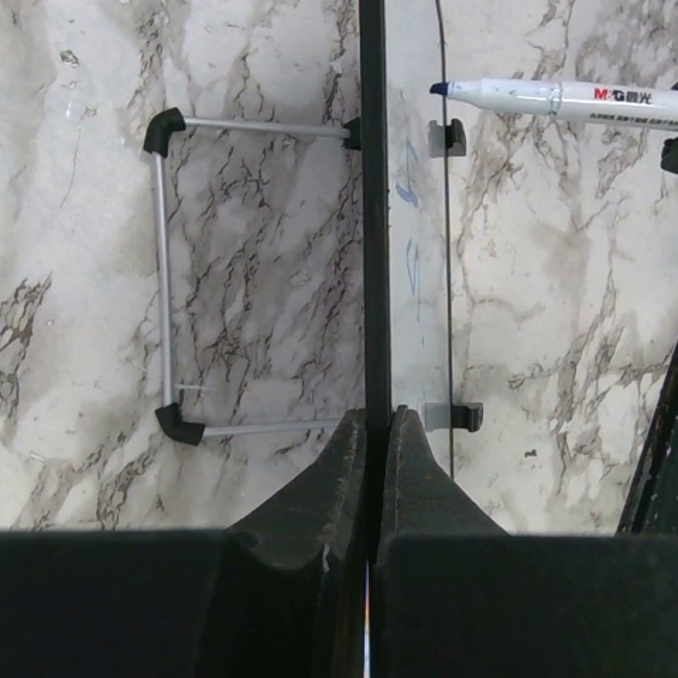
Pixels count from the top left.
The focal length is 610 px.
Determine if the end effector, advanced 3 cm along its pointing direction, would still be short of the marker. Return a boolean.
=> true
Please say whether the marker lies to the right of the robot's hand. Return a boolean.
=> true
